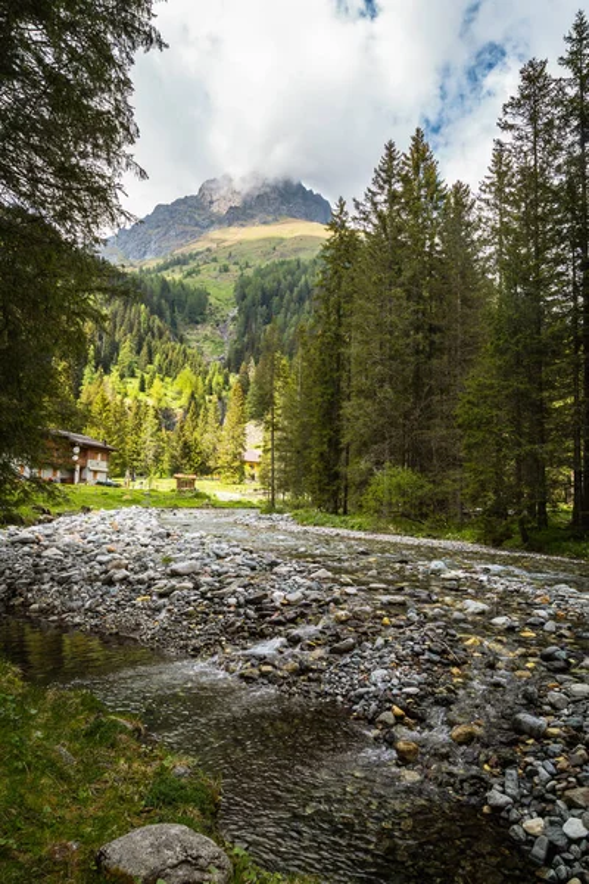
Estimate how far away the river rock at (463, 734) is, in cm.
482.8
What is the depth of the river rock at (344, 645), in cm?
699.2
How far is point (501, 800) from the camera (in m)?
3.984
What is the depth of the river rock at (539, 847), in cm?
350.9
